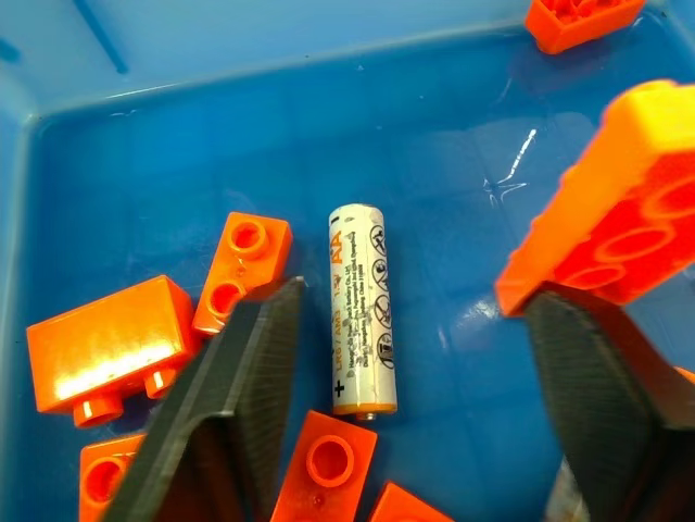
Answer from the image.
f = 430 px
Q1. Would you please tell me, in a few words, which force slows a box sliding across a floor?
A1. Mainly friction with the floor

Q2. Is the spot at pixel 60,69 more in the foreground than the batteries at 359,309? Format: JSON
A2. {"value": false}

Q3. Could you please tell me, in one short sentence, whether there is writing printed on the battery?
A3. Yes, the battery has writing printed along its side.

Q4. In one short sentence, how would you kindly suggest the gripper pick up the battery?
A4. Please grip it gently across its sides near the middle, without squeezing hard enough to dent it.

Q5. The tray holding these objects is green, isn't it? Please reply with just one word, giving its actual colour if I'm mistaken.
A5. Blue

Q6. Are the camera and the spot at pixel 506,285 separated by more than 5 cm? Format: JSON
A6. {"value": true}

